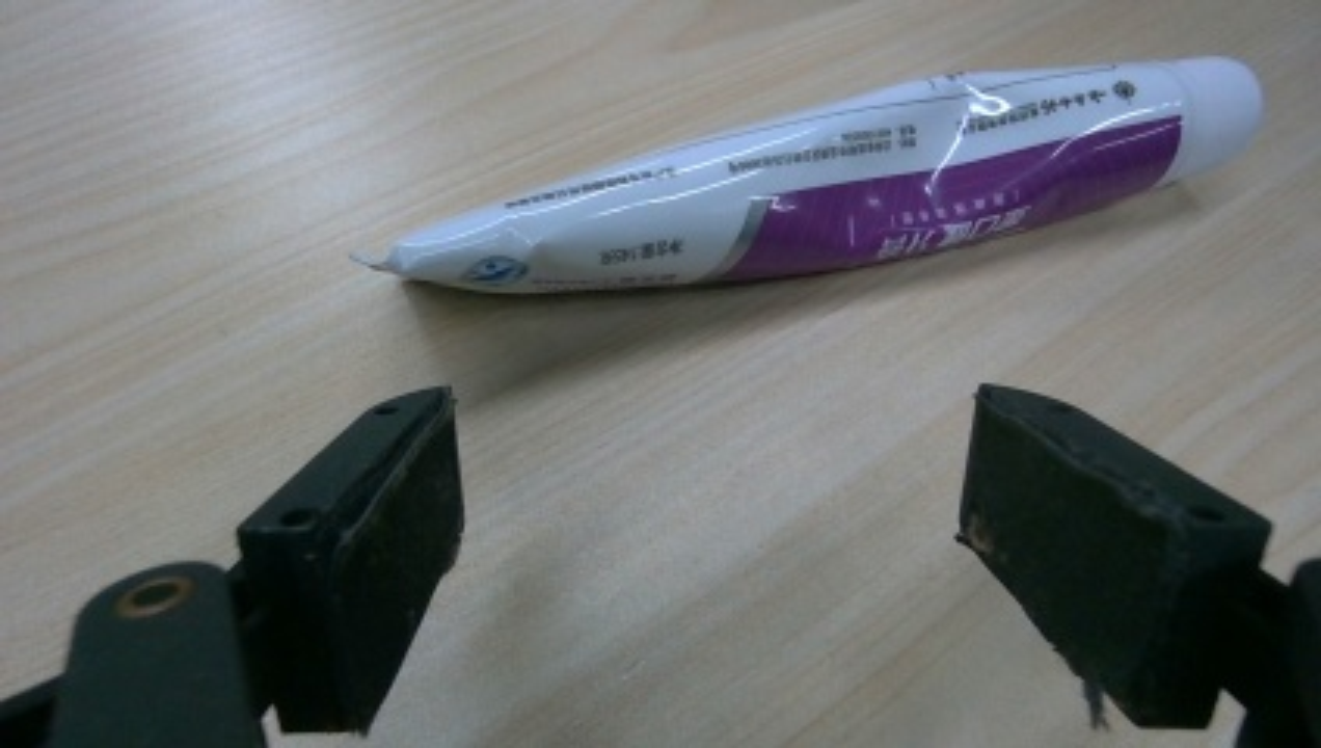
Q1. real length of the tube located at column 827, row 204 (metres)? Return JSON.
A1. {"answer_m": 0.184}

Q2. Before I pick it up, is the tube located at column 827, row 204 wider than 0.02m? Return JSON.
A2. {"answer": true}

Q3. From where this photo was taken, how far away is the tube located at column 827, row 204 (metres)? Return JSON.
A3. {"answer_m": 0.142}

